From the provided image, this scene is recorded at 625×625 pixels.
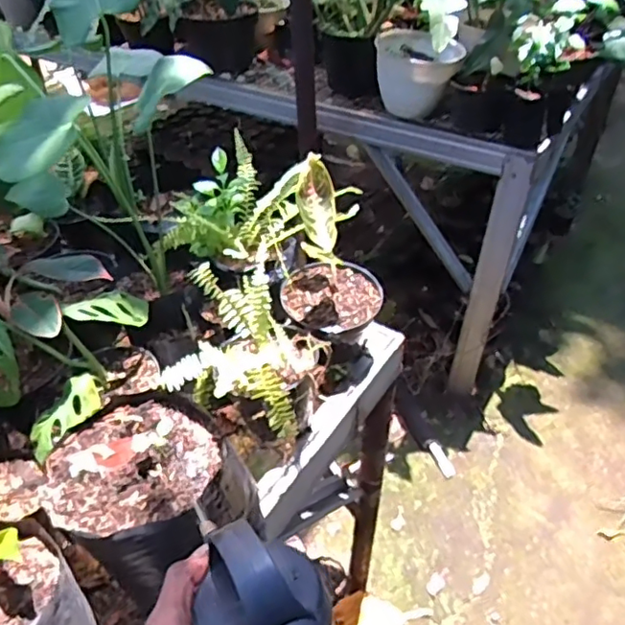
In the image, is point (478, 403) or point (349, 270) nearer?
point (349, 270)

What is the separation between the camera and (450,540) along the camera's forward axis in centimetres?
148.1

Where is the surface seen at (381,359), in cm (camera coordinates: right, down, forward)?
(9.7, 6.6, 81.0)

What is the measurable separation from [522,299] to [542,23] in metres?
1.089

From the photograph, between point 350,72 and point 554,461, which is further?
point 554,461

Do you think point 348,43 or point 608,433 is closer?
point 348,43

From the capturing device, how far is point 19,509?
57.4 centimetres

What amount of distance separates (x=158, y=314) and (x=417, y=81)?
0.840 meters

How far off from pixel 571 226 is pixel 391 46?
53.62 inches

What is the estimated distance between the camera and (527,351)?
6.474ft

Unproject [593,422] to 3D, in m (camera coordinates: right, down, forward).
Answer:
(0.861, 0.336, 1.769)

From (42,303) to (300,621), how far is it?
0.454 m

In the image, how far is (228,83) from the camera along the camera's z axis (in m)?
1.643

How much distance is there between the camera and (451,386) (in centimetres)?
178.6

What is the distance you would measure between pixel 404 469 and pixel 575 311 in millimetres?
925

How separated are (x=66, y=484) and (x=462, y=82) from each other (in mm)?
1165

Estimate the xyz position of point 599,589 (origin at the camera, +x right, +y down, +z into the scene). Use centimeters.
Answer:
(70.2, 67.7, 141.4)

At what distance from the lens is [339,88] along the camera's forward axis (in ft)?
4.899

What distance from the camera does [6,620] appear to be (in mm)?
437

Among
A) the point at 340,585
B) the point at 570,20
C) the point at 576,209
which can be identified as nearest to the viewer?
the point at 570,20

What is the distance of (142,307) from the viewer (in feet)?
2.296

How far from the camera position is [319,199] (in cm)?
73.4

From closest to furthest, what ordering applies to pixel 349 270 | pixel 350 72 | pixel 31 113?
1. pixel 31 113
2. pixel 349 270
3. pixel 350 72
